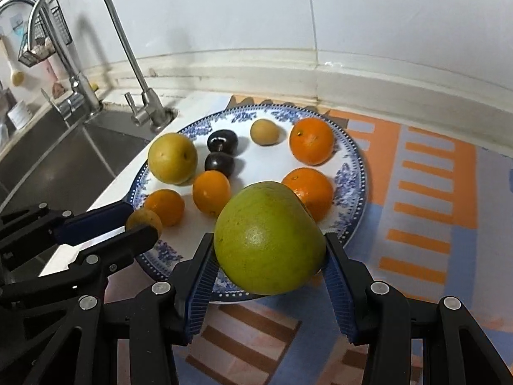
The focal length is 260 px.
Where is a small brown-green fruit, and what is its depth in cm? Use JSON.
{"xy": [143, 219], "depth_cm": 15.4}
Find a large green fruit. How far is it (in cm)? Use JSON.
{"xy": [269, 237], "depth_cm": 9.3}
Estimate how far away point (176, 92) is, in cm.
40.4
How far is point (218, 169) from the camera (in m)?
0.223
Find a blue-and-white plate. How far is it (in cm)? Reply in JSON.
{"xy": [351, 183], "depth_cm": 19.7}
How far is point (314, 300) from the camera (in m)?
0.150
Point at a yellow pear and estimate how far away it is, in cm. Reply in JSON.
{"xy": [173, 158], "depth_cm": 21.5}
